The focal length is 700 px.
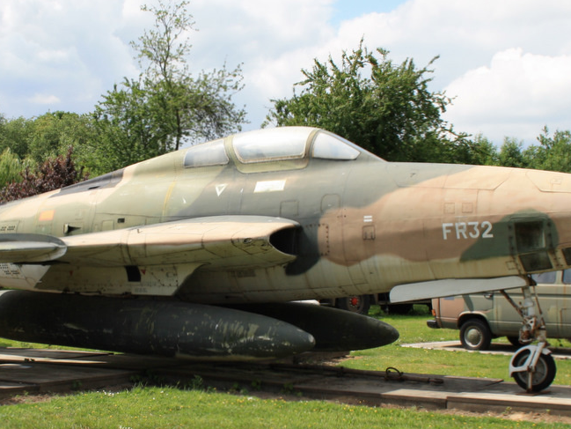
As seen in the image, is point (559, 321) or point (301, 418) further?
point (559, 321)

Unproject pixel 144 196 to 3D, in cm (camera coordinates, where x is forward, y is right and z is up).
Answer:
(1086, -221, 29)

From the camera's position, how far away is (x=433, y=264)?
29.0ft

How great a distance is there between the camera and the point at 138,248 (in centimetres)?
954

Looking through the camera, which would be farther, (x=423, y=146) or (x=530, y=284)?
(x=423, y=146)

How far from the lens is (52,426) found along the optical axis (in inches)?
267

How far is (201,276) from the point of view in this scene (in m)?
10.4

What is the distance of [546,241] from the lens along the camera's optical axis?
8284 mm

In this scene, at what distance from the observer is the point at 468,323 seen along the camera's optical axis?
54.1 ft

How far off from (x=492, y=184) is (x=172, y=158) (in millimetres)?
4973

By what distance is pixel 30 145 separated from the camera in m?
67.7

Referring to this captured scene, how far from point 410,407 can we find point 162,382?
142 inches

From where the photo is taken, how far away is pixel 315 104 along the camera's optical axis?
30.9 m

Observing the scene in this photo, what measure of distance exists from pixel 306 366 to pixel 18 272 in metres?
4.99

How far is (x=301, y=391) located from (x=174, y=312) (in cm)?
204

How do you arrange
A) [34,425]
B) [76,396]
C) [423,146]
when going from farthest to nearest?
[423,146] → [76,396] → [34,425]

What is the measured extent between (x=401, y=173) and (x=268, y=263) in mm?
2131

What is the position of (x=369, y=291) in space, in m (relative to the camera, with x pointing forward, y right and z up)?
(9.48, 1.12, -1.03)

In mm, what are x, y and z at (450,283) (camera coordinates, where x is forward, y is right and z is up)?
(8819, 2031, -856)

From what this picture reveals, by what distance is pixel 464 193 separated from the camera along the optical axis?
8.77 meters

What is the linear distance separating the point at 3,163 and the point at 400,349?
25.9m

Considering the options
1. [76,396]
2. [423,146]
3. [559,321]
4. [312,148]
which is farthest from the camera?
[423,146]

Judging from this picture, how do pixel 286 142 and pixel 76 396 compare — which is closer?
pixel 76 396
